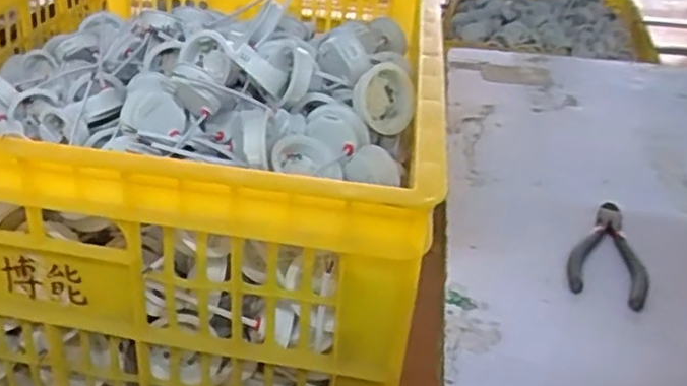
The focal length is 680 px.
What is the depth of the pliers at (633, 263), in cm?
50.2
